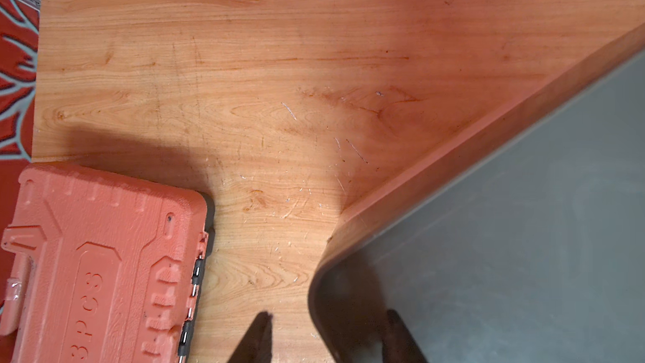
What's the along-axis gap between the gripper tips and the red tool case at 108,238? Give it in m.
0.149 metres.

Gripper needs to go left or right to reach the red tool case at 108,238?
Left.

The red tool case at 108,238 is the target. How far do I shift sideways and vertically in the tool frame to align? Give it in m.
Left by 0.208 metres; down by 0.091 metres.

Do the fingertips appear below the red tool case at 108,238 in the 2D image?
Yes.

